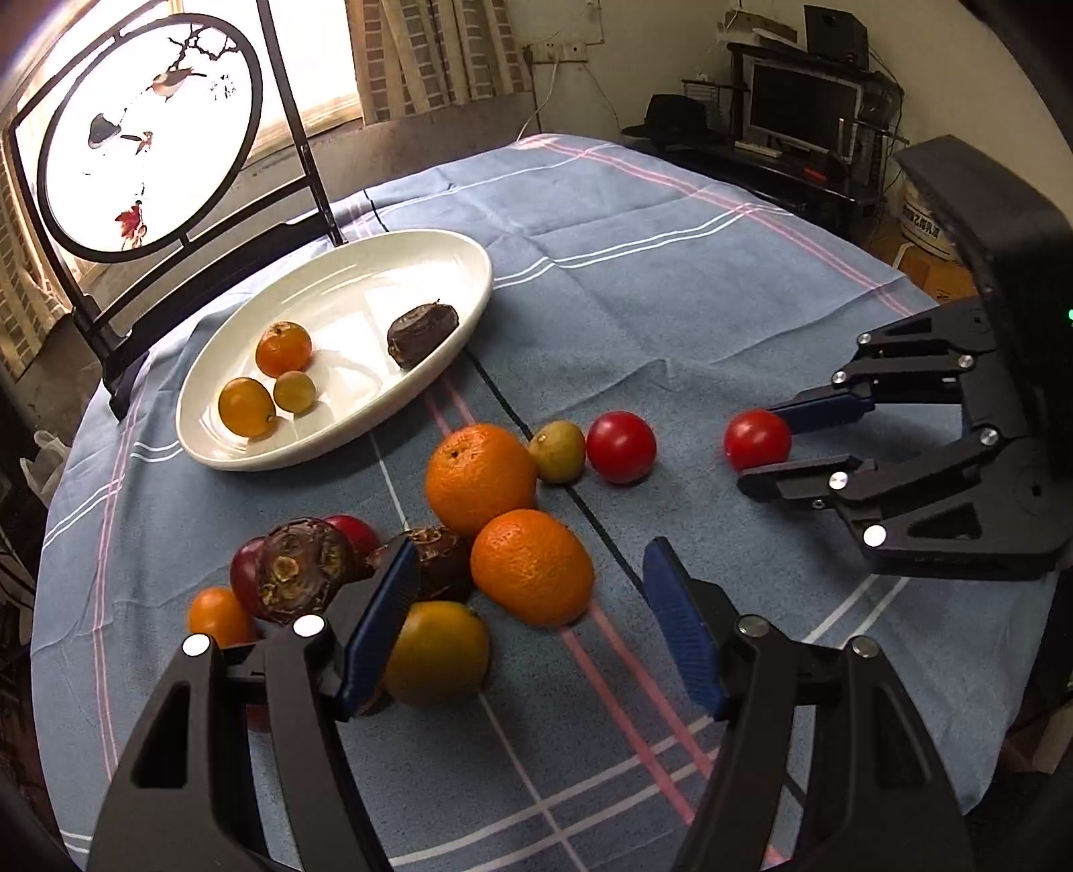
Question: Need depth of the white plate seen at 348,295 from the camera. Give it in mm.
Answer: 314 millimetres

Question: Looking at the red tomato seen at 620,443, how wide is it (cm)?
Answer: 3.0 centimetres

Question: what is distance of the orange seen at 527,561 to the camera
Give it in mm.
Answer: 124 millimetres

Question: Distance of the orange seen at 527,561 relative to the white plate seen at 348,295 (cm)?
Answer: 29.4 centimetres

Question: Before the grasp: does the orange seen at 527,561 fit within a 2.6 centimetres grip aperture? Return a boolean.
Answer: false

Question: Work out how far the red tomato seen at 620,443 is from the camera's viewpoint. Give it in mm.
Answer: 164 millimetres

